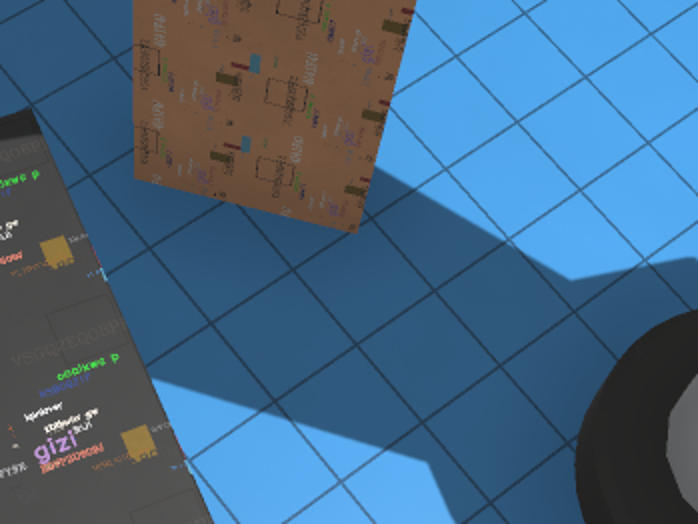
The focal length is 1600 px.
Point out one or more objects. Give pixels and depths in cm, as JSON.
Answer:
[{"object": "box", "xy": [275, 15], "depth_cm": 50.4}]

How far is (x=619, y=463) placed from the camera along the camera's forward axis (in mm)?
544

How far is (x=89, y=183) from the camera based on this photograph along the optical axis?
24.02 inches

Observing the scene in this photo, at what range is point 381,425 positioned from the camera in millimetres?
578

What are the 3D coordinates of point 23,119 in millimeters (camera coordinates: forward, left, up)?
(431, 87, 38)

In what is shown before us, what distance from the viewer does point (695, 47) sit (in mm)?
674

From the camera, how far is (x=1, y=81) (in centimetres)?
62.6

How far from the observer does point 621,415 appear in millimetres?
553

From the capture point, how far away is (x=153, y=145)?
58.8 cm

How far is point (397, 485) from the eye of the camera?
569mm
